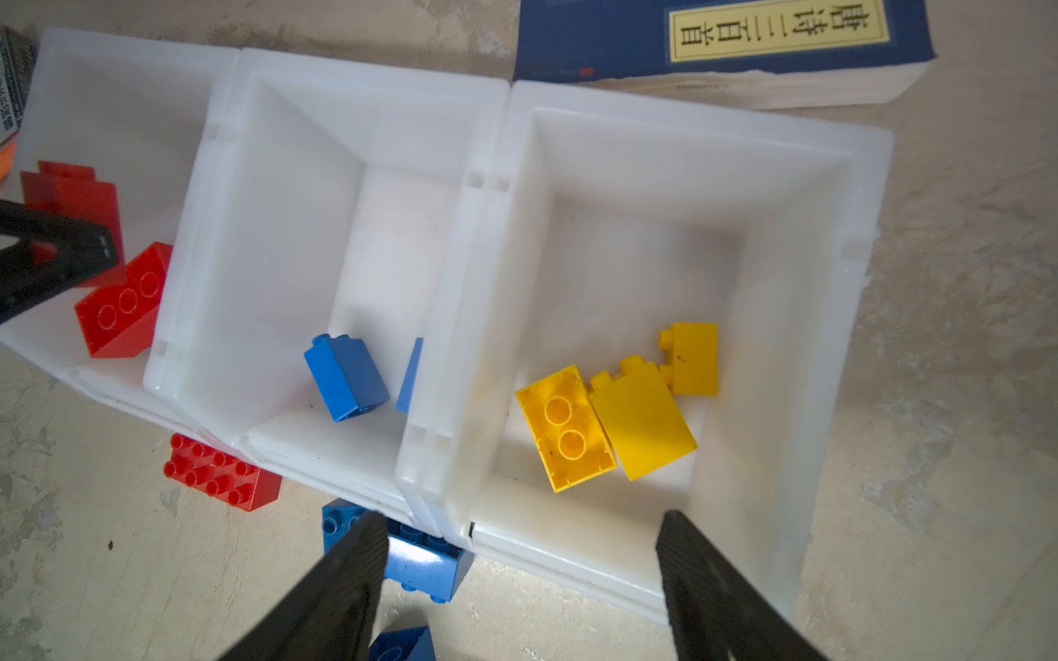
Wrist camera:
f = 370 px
Measure longest side of the blue brick located at (x=339, y=361). Answer in centimetres. No need to be exact. Reply in plain English.
Answer:
I make the blue brick located at (x=339, y=361) about 4 cm.
How far away does the yellow brick located at (x=575, y=448) sit from the point where this was shot in centimetres? No need to be exact. Reply in plain English.
Answer:
18 cm.
Checking: how far is the blue brick located at (x=339, y=361) from my camera right now in centimetres? No need to be exact. Reply in plain English.
Answer:
Somewhere near 20 cm.
